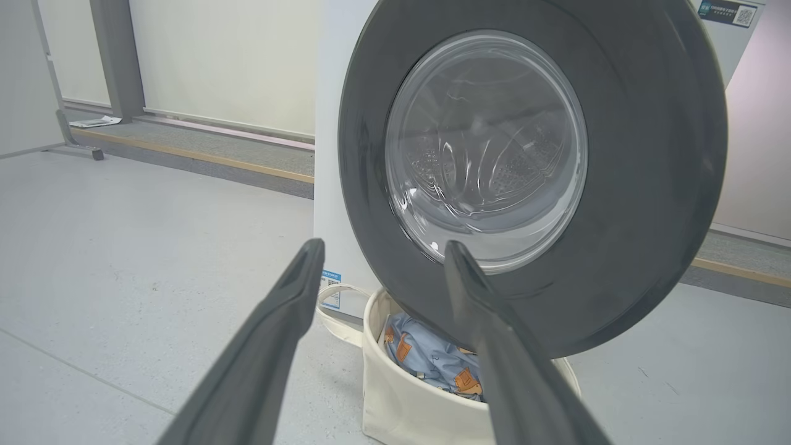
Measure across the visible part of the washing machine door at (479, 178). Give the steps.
Physical size ≈ 48.4 cm
Endpoints: (340, 178), (722, 178)
Apparent size = 722 − 340 = 382 px
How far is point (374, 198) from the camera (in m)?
0.56
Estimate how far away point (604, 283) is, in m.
0.28
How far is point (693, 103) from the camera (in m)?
0.20
